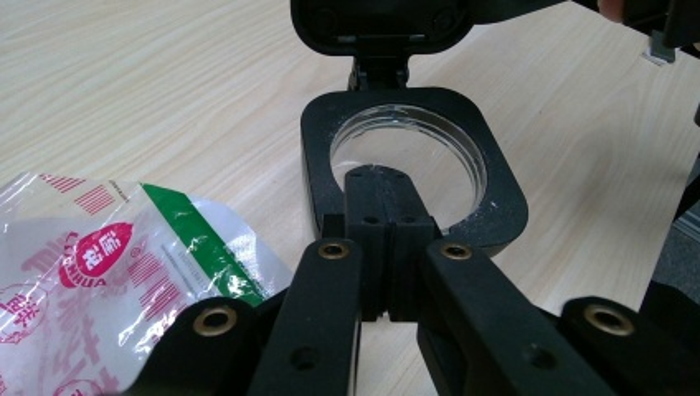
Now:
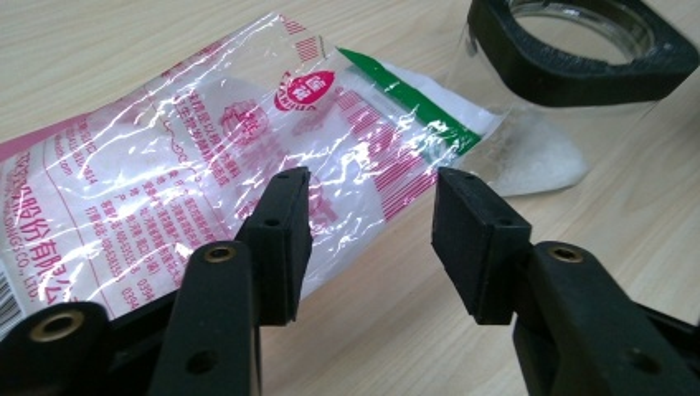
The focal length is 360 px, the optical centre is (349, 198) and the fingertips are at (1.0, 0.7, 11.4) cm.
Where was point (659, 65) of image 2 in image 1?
[478, 234]
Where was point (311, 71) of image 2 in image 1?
[105, 225]
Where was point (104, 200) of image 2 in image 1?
out of view
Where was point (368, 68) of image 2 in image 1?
[172, 215]
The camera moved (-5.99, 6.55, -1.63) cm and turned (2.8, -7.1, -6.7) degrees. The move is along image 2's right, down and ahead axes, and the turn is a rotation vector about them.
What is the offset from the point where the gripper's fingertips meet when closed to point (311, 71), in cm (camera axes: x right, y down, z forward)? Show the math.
Match in image 1: (105, 225)
Lens distortion: small
Corrected for the turn = (105, 225) rotated by (-2.8, 7.1, 6.7) degrees = (162, 216)
Shift in x = 162 - 311 = -149 px
Pixels from centre = 162 - 349 = -187 px
Depth = (focal length · move right - pixels from centre · move ahead) / shift = (360 · (-5.99) - (-187) · (-1.63)) / (-149) = (-2156.4 - 304.81) / (-149) = -2461.21 / (-149) = 16.5 cm
Right of the camera = (x - centre x) · depth / focal length = (311 - 349) · 16.5 / 360 = -1.7 cm
Down from the camera = (y - centre y) · depth / focal length = (71 - 198) · 16.5 / 360 = -5.8 cm
From the fingertips = (right, down, depth) - fingertips = (-1.7, -5.8, 16.5) - (1.0, 0.7, 11.4) = (-2.7, -6.5, 5.1) cm
Between the fingers? no
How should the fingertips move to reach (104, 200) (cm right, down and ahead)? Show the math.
Match in image 1: out of view, so can't triangulate
Depth by eye ≈ 13.3 cm
Right of the camera ≈ -9.2 cm
Down from the camera ≈ 0.1 cm
From the fingertips = (right, down, depth) - fingertips = (-9.2, 0.1, 13.3) - (1.0, 0.7, 11.4) = (-10.2, -0.6, 1.9) cm
Between the fingers? no
